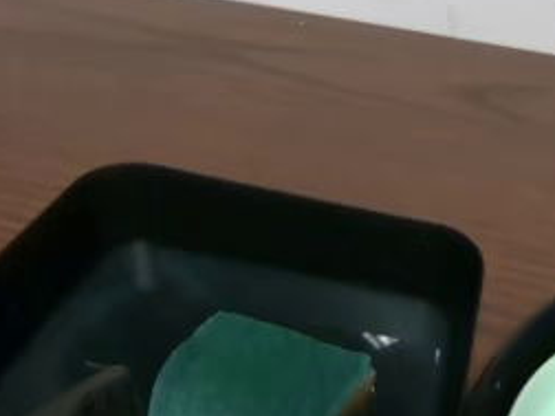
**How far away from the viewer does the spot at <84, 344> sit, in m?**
0.322 m.

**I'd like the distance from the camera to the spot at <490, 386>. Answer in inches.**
10.3 in.

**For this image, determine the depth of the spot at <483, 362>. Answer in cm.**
30.8 cm.

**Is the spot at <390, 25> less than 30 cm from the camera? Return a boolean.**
False

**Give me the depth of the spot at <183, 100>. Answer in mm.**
494 mm.

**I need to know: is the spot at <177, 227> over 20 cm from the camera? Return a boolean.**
True

